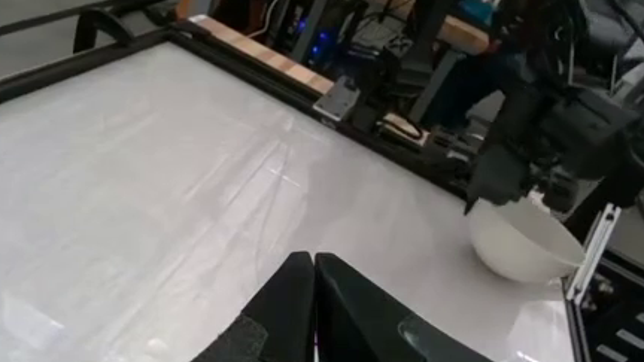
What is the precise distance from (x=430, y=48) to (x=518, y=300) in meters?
0.37

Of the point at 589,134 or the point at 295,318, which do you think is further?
the point at 589,134

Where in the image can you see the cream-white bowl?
(521, 239)

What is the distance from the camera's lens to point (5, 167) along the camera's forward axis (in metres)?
0.46

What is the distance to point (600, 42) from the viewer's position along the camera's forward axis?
1.639ft

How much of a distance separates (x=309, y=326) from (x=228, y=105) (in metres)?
0.71

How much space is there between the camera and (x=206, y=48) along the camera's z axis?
0.81m

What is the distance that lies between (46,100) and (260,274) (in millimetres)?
345

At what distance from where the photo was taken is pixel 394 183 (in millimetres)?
769

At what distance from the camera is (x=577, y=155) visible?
0.50 meters

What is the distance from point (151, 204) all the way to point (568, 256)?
0.53 m

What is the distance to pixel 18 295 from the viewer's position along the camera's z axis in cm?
36.1

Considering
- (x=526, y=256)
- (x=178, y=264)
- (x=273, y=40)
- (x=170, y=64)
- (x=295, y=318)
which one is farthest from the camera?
(x=273, y=40)

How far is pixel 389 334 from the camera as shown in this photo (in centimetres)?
6.9

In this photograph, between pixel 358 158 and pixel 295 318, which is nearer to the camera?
pixel 295 318

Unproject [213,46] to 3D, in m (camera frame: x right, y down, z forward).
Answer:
(-0.189, -0.232, 0.825)

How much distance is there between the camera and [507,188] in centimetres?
54.7

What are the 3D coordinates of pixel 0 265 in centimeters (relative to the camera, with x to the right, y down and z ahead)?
(-27.0, 7.1, 37.4)
